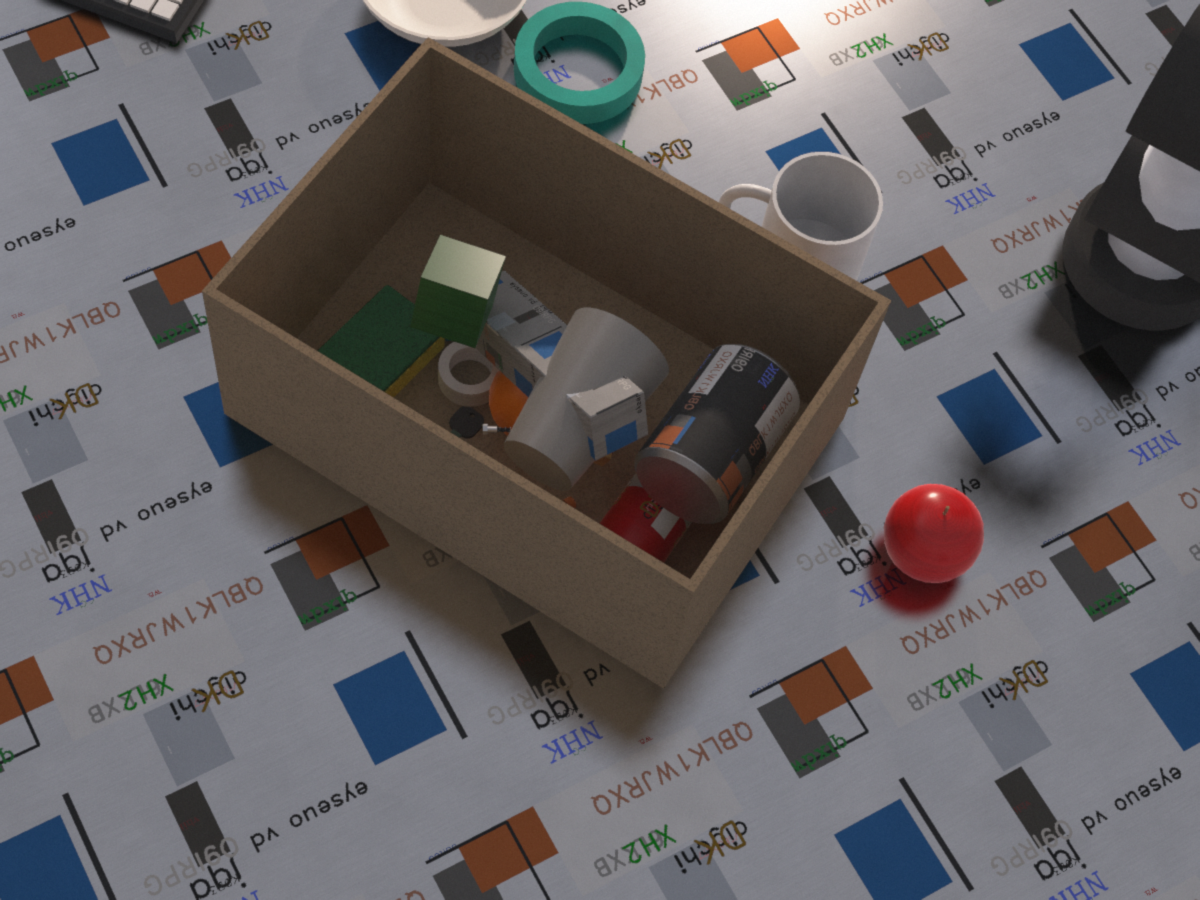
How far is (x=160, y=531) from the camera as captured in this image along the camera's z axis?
140.8 centimetres

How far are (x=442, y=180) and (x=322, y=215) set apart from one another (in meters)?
0.168

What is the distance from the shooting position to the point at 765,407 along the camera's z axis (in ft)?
4.445

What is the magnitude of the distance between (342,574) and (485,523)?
0.131m

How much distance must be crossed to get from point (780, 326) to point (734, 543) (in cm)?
21.3

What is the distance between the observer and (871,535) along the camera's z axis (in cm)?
145.2

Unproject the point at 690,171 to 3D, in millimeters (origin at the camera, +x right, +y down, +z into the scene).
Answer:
(72, -223, 1588)

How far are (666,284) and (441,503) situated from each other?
256mm

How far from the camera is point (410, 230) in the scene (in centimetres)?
153.7

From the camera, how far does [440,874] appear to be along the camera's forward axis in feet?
4.304

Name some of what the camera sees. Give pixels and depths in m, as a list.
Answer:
- can (717, 433): 1.333 m

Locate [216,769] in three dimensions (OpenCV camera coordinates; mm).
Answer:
(-257, 214, 1332)

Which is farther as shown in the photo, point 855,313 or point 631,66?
point 631,66

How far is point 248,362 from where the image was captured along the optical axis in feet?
4.441

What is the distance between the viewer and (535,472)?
1349mm

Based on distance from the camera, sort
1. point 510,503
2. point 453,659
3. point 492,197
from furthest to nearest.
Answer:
1. point 492,197
2. point 453,659
3. point 510,503

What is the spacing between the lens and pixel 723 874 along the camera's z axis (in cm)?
132.7
